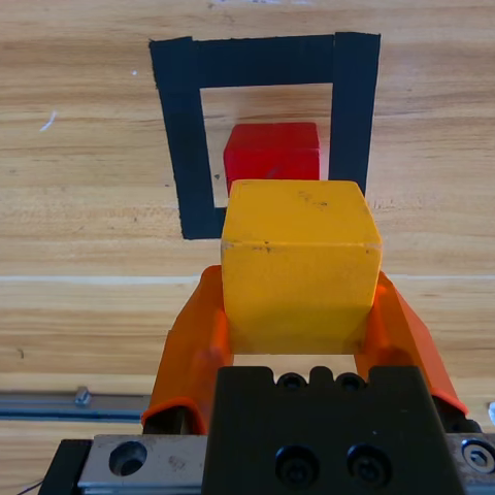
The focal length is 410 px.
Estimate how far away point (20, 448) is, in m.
0.365
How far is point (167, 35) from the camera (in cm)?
17.8
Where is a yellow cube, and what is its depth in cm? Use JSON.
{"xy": [301, 248], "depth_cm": 10.7}
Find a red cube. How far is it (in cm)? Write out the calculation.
Position in the image: (260, 150)
Edge pixels: (224, 158), (318, 147)
Span in pixels = √((318 − 224)² + (158 − 147)²) = 95 px
Physical span ≈ 3.8 cm
Distance = focal length × physical span ÷ span in pixels = 410 × 3.8 ÷ 95 = 16.4 cm
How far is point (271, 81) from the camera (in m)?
0.187
